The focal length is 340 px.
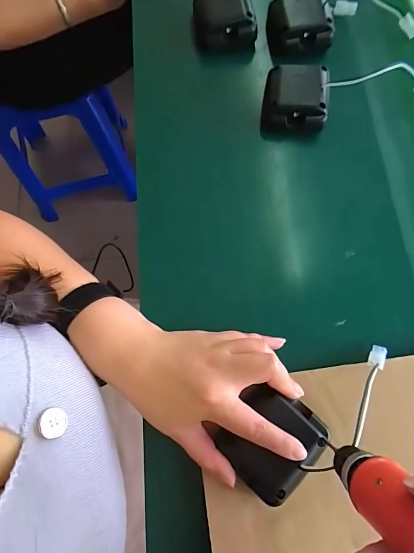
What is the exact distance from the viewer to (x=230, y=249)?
60.8cm

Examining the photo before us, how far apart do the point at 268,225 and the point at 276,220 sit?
0.017 meters

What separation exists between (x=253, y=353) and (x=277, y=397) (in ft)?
0.136

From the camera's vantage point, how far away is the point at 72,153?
1.190 metres

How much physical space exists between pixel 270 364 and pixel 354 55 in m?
0.453

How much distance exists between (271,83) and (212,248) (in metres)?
0.295

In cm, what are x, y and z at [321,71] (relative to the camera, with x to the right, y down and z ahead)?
(11.8, -21.1, 34.9)

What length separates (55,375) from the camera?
0.225 metres

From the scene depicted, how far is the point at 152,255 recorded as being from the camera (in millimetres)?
588

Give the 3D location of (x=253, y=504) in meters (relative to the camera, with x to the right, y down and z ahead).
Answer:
(0.036, 0.176, 0.258)

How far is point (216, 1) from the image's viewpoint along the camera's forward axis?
0.384 m

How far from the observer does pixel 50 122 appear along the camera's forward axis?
1132 millimetres

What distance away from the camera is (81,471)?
21.0cm

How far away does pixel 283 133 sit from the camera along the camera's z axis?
1.208 feet

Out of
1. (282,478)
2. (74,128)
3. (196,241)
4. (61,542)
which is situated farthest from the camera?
(74,128)

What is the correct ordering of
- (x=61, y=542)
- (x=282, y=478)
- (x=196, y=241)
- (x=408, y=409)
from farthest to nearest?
(x=196, y=241) > (x=408, y=409) > (x=282, y=478) > (x=61, y=542)

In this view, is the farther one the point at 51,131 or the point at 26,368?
the point at 51,131

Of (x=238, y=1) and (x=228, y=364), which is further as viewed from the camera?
(x=238, y=1)

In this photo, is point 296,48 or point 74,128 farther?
point 74,128

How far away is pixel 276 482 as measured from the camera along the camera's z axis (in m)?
0.239

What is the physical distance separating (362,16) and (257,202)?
0.269m

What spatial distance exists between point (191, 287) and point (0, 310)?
438 millimetres

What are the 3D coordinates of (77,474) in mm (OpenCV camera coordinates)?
(-80, 123, 207)
